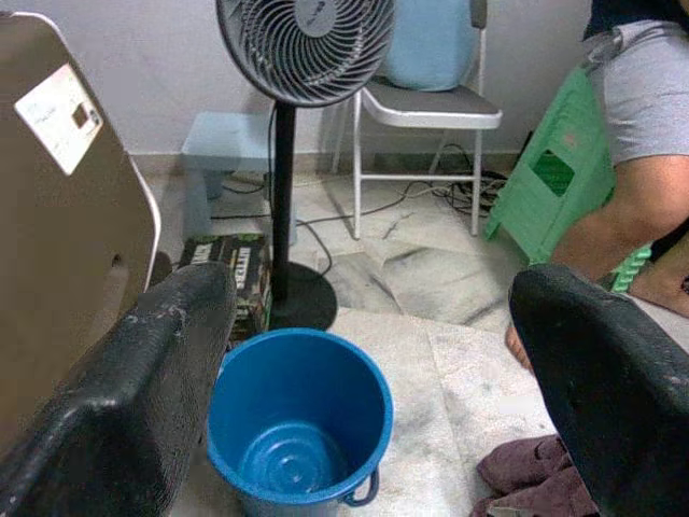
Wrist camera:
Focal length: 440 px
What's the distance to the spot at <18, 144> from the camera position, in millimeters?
around 247 mm
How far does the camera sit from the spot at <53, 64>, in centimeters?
around 30.1 cm
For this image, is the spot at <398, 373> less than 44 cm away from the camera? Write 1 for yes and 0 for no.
0
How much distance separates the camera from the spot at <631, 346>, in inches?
around 2.5 in
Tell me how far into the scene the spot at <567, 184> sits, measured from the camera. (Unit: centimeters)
around 110.0 cm
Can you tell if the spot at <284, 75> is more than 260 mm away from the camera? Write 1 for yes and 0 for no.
1
